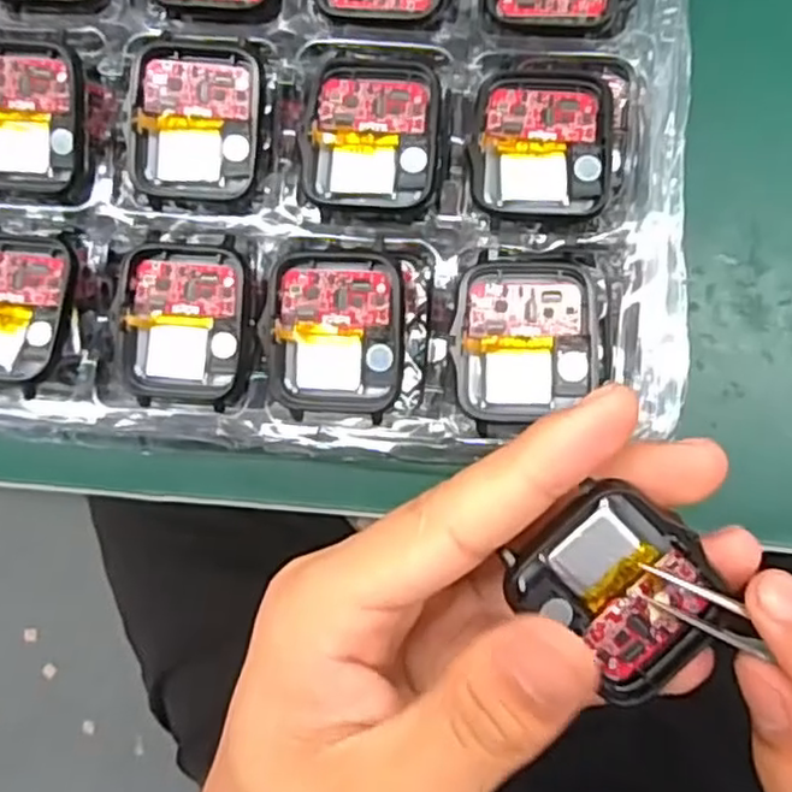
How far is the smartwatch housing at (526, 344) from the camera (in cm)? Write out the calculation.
Edge pixels: (522, 261), (522, 427)
True size ≈ 4.5 cm
Apparent size = 427 − 261 = 166 px
Focal length ≈ 800 px
Distance = focal length × true size ÷ apparent size = 800 × 4.5 ÷ 166 = 21.7 cm
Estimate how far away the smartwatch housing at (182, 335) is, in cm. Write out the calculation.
Edge pixels: (182, 250), (182, 401)
True size ≈ 4.3 cm
Apparent size = 401 − 250 = 151 px
Distance = focal length × true size ÷ apparent size = 800 × 4.3 ÷ 151 = 22.8 cm
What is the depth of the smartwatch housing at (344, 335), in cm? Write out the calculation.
Edge pixels: (339, 257), (339, 415)
True size ≈ 4.3 cm
Apparent size = 415 − 257 = 158 px
Distance = focal length × true size ÷ apparent size = 800 × 4.3 ÷ 158 = 21.8 cm
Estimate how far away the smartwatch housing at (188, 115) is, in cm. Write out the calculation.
Edge pixels: (196, 49), (196, 201)
True size ≈ 4.3 cm
Apparent size = 201 − 49 = 152 px
Distance = focal length × true size ÷ apparent size = 800 × 4.3 ÷ 152 = 22.6 cm
